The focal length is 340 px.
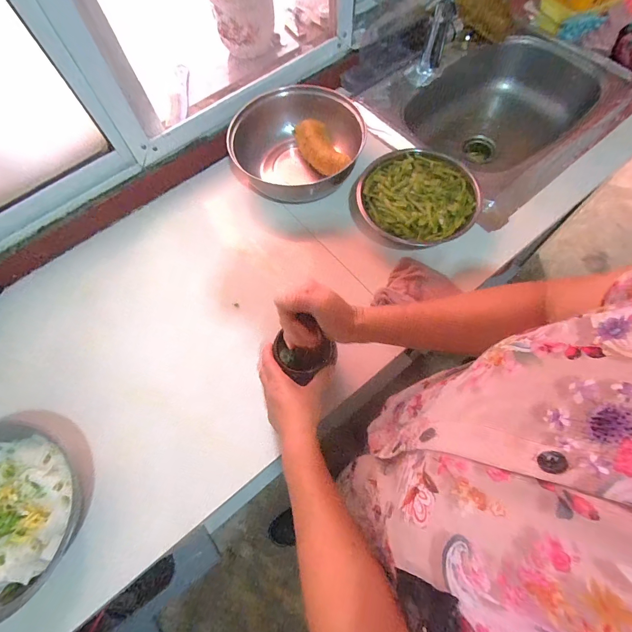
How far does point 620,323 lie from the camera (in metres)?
0.195

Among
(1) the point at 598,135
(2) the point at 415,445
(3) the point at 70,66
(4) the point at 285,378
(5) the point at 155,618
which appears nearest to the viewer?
(2) the point at 415,445

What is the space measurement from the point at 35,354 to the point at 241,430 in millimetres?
462

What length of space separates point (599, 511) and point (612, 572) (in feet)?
0.069

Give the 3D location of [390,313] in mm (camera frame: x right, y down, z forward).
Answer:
(85, -3, 386)

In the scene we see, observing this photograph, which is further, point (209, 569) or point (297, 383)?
point (209, 569)

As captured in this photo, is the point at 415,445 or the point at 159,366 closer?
the point at 415,445

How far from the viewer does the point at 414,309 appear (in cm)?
38.5

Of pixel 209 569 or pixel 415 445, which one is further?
pixel 209 569

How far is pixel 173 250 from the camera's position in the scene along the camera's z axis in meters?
0.687

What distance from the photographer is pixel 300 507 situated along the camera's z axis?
12.57 inches

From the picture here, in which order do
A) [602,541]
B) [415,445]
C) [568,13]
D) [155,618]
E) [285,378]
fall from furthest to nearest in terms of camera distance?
1. [155,618]
2. [568,13]
3. [285,378]
4. [415,445]
5. [602,541]

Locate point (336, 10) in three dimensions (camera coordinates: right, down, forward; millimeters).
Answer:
(48, -708, 781)

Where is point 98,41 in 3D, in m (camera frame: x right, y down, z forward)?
(-0.330, -0.418, 0.512)

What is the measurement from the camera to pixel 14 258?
0.648 m

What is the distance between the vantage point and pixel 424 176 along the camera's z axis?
0.649m

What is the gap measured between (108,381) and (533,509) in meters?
0.623

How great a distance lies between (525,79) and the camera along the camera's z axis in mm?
913

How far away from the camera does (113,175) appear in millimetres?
664

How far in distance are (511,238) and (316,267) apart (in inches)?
14.92

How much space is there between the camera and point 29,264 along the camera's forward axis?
66.7 cm

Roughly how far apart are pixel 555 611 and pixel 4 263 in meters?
0.881

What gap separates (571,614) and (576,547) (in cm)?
2.4
